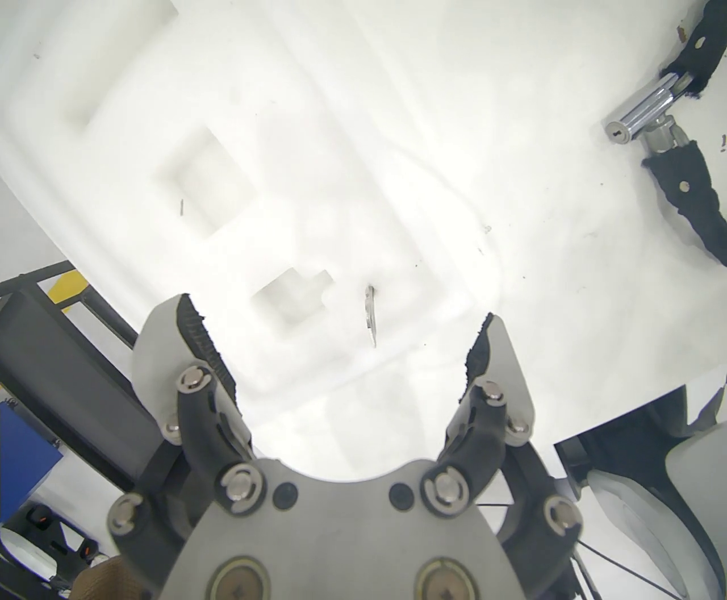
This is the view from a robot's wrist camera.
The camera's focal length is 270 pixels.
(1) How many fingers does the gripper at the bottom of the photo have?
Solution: The gripper has two fingers.
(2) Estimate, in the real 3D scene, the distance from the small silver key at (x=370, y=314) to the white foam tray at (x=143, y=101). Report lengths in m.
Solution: 0.173 m
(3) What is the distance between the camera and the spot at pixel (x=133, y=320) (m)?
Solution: 0.178 m
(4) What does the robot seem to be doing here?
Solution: Reaching to pick up a small metal key, perhaps for the lock
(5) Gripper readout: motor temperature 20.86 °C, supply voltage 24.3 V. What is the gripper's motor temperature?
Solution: 20.86 °C
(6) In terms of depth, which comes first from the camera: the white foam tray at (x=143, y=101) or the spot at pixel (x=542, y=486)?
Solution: the spot at pixel (x=542, y=486)
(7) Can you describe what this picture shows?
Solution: A two-fingered robot gripper is open above a white surface with shaped recesses, with a small thin metal object standing in it and a silver lock with black fabric-covered ends at the upper right.
